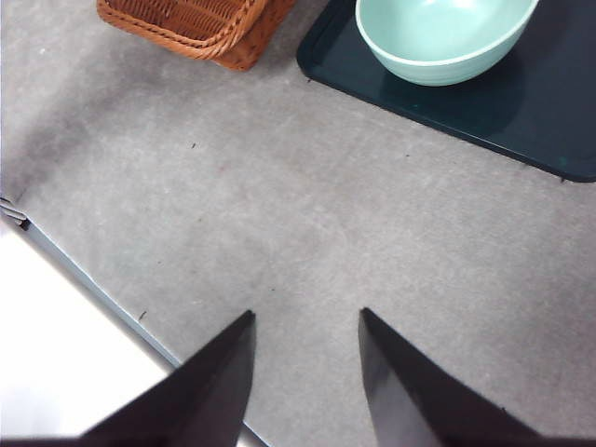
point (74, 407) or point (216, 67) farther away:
Point (216, 67)
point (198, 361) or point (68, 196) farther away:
Point (68, 196)
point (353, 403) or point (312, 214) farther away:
Point (312, 214)
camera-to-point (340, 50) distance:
37.0 cm
